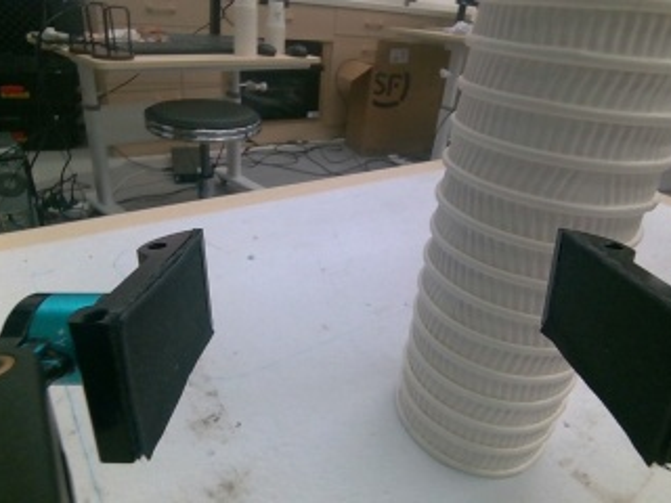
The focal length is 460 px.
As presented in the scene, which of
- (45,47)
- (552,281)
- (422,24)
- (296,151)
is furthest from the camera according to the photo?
(422,24)

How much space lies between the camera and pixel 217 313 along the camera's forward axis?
11.75 inches

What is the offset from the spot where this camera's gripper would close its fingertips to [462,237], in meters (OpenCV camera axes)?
(0.038, -0.013, 0.059)

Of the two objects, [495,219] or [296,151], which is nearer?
[495,219]

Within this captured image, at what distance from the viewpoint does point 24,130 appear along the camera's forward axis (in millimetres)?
2291

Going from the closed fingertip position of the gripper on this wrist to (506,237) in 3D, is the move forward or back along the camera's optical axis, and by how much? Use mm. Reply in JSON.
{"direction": "forward", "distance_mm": 45}

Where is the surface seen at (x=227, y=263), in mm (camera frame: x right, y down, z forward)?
(-83, 9, 353)

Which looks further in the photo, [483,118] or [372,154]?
[372,154]

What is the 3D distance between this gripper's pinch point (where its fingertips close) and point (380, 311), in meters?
0.20

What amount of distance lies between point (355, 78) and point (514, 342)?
107.73 inches

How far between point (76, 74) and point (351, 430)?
8.688ft

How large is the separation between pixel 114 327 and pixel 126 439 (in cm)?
1.9

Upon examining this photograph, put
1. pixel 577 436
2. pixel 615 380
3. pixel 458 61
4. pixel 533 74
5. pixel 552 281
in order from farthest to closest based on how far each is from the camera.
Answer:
pixel 458 61 → pixel 577 436 → pixel 533 74 → pixel 552 281 → pixel 615 380

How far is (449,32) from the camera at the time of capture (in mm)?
2350

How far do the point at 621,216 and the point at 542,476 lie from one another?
13.1 cm

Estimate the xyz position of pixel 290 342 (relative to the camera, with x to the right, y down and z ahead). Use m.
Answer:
(-0.027, 0.056, 0.278)

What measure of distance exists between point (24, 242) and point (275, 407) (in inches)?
10.85

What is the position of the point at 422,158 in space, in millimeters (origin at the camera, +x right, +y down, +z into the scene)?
(527, -565, 2751)

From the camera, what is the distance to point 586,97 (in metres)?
0.13

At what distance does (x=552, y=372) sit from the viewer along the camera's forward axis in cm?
18.1

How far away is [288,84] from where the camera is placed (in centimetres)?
278.3

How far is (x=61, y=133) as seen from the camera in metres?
2.37

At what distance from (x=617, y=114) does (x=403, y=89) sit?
2730 mm

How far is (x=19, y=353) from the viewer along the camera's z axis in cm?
6.5

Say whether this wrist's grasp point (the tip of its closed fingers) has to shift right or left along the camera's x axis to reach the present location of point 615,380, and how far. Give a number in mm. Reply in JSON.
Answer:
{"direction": "right", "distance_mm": 40}

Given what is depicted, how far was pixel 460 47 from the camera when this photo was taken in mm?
2179
